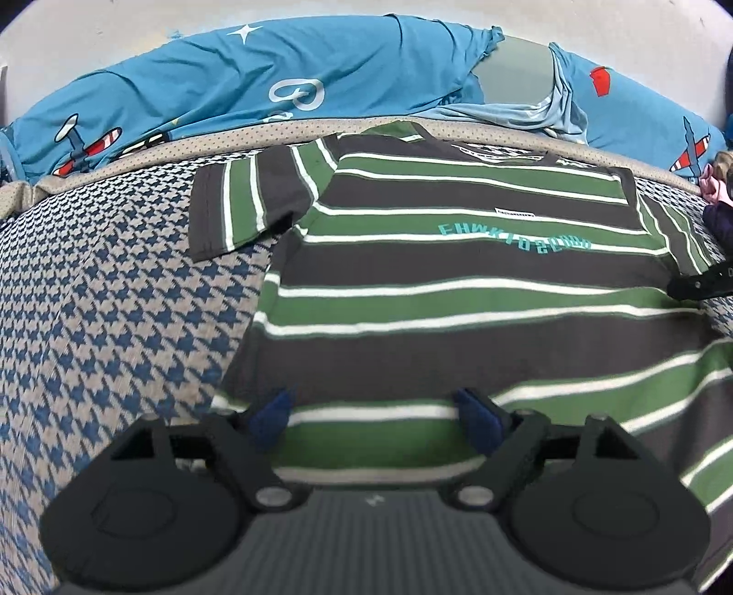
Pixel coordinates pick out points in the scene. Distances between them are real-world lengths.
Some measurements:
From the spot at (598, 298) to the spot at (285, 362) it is 8.5 in.
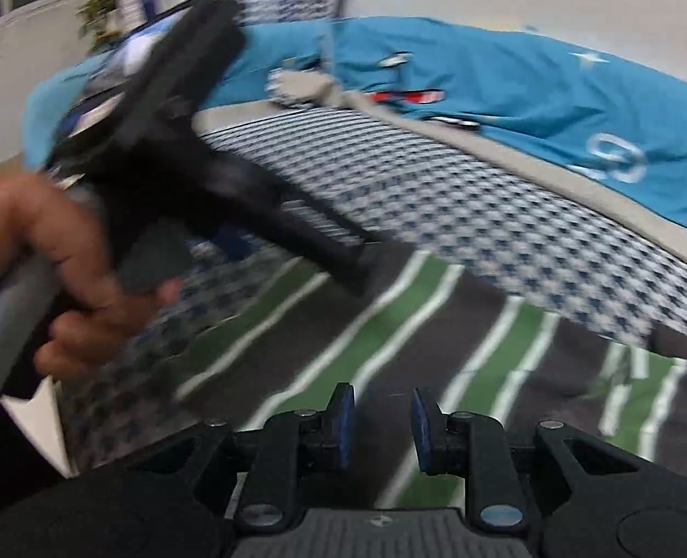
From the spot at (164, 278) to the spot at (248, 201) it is 2.3 in.
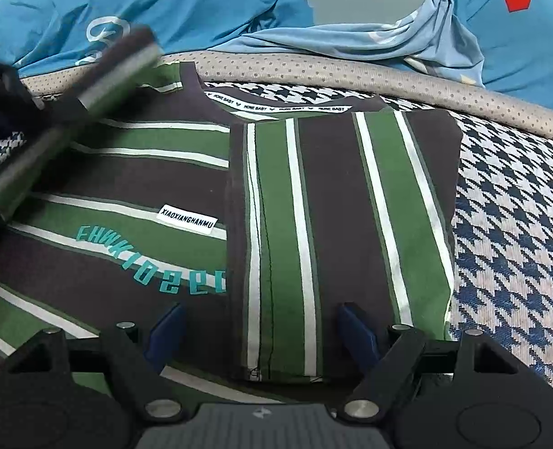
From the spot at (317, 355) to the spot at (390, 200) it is 3.9 in.
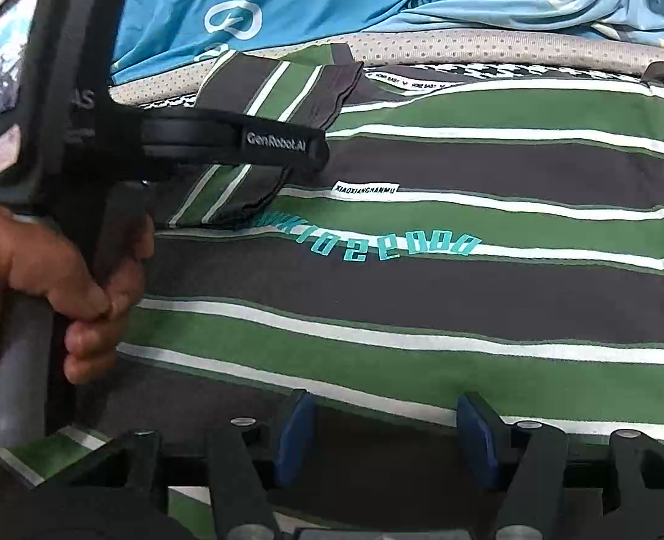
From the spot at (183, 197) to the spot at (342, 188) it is 4.4 in.
